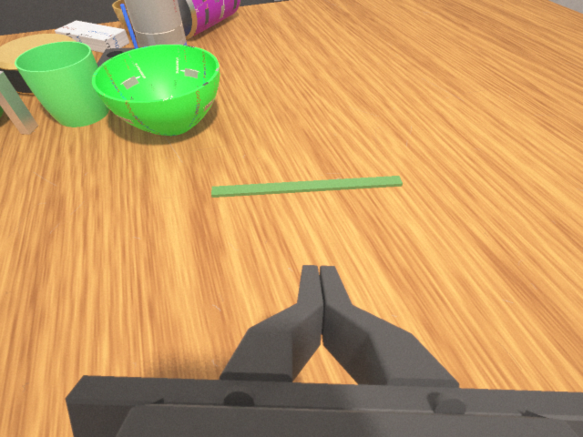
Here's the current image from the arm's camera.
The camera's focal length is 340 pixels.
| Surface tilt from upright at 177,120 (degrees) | 27 deg |
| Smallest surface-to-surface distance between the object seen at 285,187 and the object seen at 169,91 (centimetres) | 6 centimetres |
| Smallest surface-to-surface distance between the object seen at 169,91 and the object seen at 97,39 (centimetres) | 15 centimetres |
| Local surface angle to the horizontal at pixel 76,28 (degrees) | 0 deg |
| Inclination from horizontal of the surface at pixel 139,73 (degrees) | 67 deg |
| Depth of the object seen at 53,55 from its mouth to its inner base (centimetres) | 5 centimetres |
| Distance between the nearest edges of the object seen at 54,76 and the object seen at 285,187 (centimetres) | 16 centimetres |
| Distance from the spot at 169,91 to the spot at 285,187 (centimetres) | 17 centimetres |
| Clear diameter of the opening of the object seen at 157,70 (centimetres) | 10 centimetres |
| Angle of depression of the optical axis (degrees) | 49 deg |
